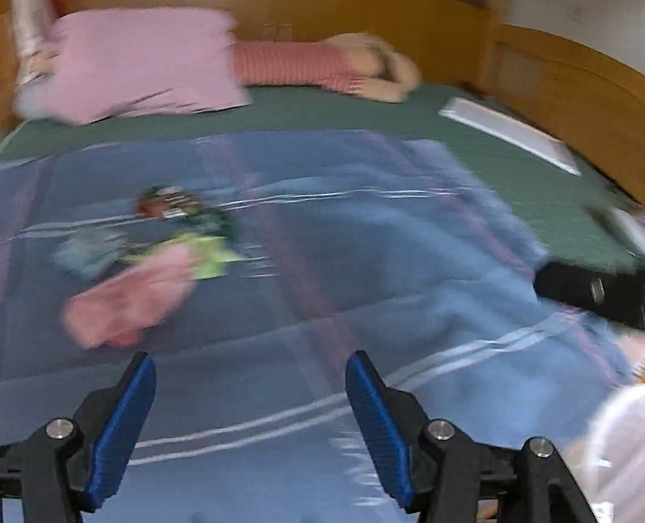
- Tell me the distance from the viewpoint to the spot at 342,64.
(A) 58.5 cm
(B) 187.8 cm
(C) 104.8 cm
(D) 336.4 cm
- C
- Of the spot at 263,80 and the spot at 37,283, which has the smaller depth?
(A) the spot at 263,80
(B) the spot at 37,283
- B
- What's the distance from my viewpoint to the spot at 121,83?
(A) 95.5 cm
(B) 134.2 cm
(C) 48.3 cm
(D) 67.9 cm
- D
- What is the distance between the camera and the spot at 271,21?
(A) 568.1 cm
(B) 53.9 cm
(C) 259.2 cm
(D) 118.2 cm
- D
